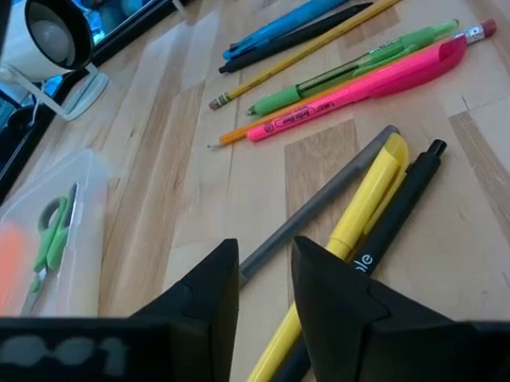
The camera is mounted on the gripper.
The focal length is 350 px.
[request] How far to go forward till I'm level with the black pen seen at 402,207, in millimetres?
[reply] 41 mm from the fingertips.
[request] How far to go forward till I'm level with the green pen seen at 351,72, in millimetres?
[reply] 139 mm from the fingertips.
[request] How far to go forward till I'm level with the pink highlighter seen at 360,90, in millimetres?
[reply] 115 mm from the fingertips.
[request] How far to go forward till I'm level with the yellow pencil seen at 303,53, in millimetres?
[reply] 197 mm from the fingertips.
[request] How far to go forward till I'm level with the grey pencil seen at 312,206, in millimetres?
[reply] 71 mm from the fingertips.
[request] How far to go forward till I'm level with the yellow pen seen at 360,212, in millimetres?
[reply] 48 mm from the fingertips.
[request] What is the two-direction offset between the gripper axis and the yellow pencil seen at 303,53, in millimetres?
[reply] Go 42 mm to the right and 68 mm up.
